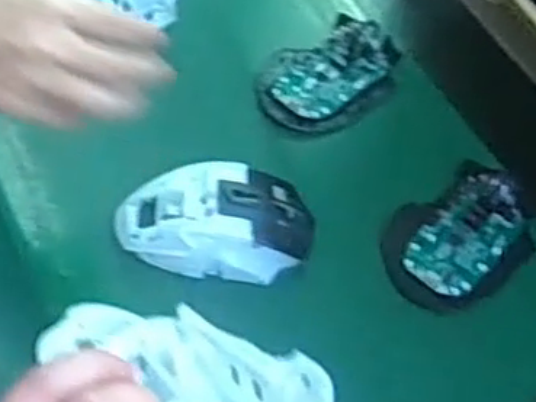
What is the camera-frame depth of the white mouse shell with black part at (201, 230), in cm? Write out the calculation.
Edges: (114, 214), (314, 234)
True size across the view ≈ 12.2 cm
Size in the image = √((314 - 114)² + (234 - 214)²) = 201 px
Focal length ≈ 930 px
Depth = focal length × true size / size in the image = 930 × 12.2 / 201 = 56.4 cm
